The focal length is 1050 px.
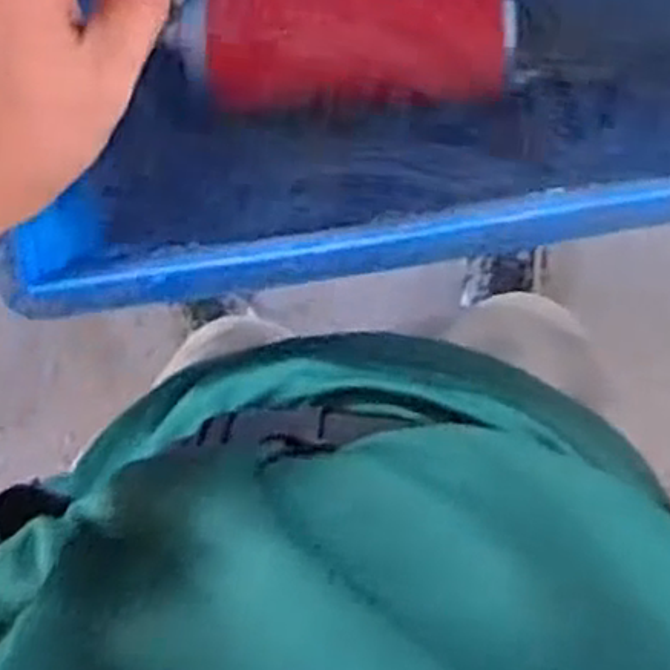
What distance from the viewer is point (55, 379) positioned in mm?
1450

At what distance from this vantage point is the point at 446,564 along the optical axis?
0.347 meters

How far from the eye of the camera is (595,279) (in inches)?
57.03

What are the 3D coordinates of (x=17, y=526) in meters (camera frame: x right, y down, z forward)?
(-0.128, 0.076, 0.462)

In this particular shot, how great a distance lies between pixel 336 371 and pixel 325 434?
0.136ft

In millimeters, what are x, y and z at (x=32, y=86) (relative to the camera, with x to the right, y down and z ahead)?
(-95, -79, 335)

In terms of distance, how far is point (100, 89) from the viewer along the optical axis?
355mm

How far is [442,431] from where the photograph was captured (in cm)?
44.8

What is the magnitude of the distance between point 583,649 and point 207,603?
0.112 metres

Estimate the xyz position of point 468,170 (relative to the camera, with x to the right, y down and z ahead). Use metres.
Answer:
(0.068, -0.084, 0.531)

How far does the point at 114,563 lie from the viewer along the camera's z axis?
0.377 m

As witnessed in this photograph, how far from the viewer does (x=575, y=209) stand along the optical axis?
0.483 meters

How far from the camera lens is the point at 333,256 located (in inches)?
18.96

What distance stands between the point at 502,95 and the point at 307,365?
16.9 centimetres

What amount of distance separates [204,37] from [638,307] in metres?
1.047

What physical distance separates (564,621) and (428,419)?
5.81 inches

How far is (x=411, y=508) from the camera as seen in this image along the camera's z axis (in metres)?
0.380
